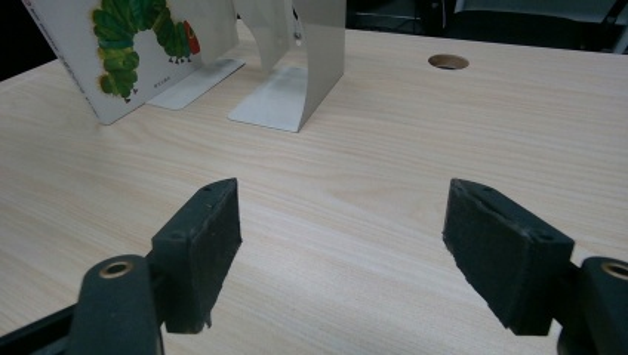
Camera distance of pixel 440,77?
375 mm.

Depth reading at pixel 37,182?
275 mm.

what depth is pixel 453,133 at
294 mm.

How far into the scene is pixel 565,230, counting from the camera?
210 mm.

what depth is pixel 510,164 at
259 mm.

Depth-wise, pixel 421,308 or pixel 520,117: which comes first?
Pixel 421,308.

How far is pixel 37,182 to pixel 565,230?
410 mm.

How far is it from pixel 453,133 over to pixel 440,77?
114 mm.

